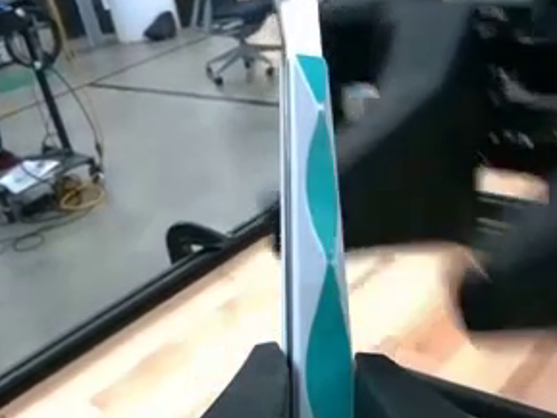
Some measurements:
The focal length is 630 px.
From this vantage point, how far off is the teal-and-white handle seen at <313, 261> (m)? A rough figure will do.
Roughly 0.10 meters from the viewpoint.
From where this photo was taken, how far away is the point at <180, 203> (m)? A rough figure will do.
I'd estimate 3.21 meters.
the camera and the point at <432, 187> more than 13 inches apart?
nope
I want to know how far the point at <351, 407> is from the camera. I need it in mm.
Estimated at 93 millimeters.
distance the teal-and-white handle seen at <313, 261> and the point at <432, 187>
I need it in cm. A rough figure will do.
I get 6 centimeters.
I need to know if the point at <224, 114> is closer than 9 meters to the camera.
yep
